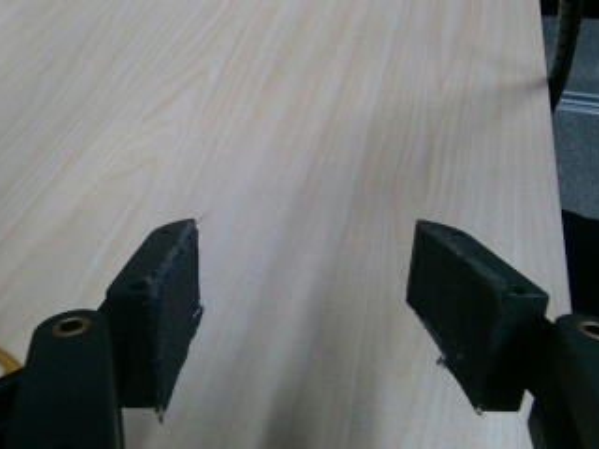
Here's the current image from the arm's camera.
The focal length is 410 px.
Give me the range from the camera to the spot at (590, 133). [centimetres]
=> I'd say 117.8 centimetres.
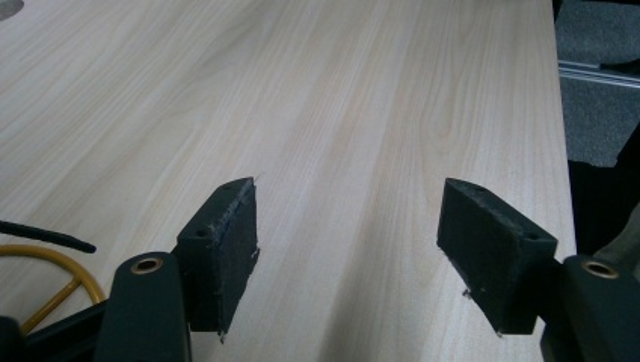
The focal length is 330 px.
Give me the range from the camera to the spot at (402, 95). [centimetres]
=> I'd say 22.6 centimetres.
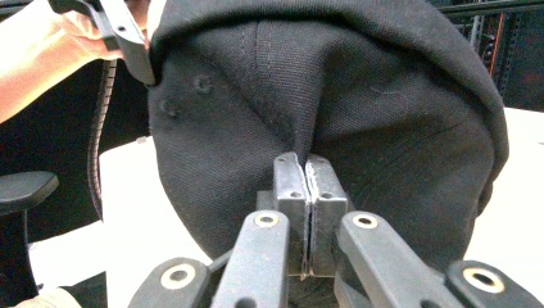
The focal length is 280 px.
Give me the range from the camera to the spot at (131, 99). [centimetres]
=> I'd say 113.8 centimetres.
